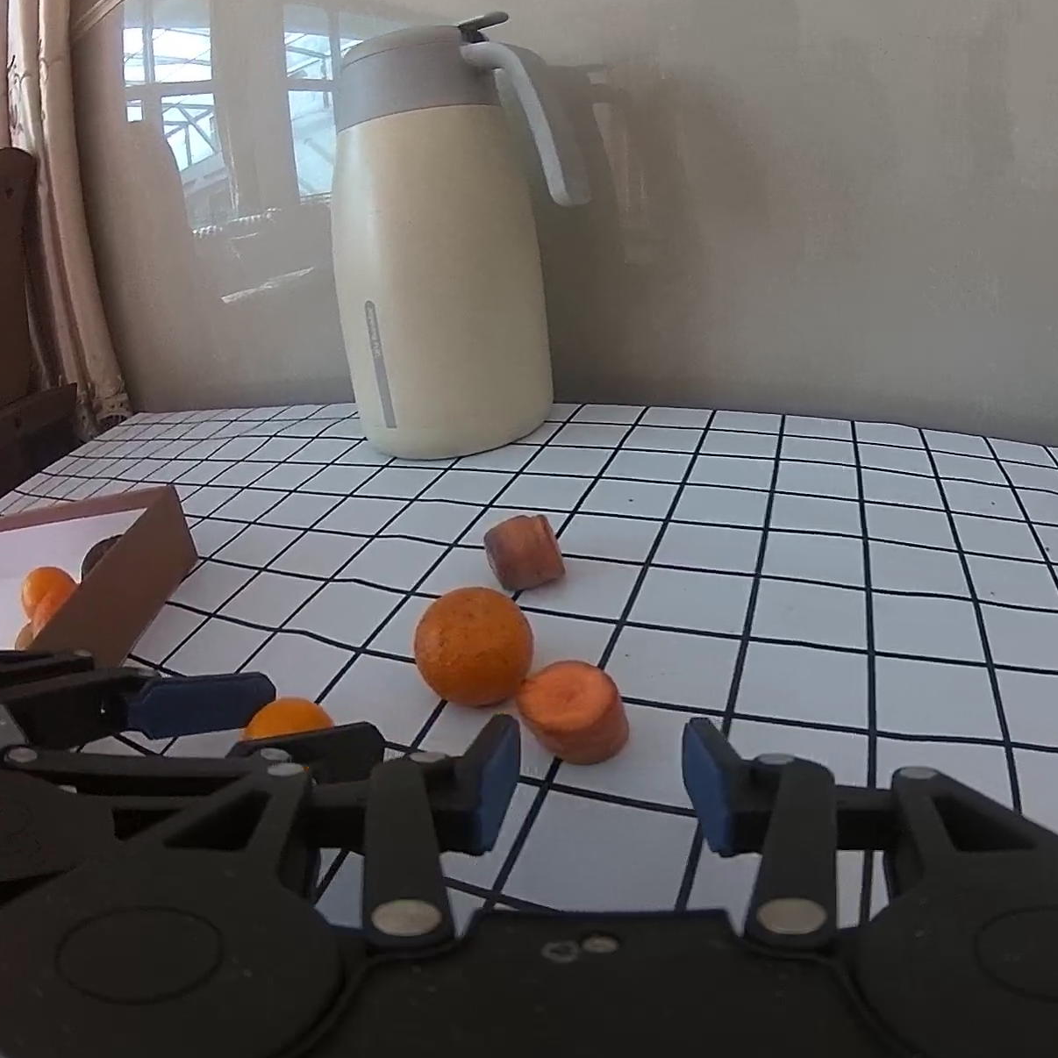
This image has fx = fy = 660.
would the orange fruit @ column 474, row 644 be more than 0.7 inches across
Yes

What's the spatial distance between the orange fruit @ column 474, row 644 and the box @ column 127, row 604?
7.5 inches

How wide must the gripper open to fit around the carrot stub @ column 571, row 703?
1.0 inches

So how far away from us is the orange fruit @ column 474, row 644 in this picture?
7.9 inches

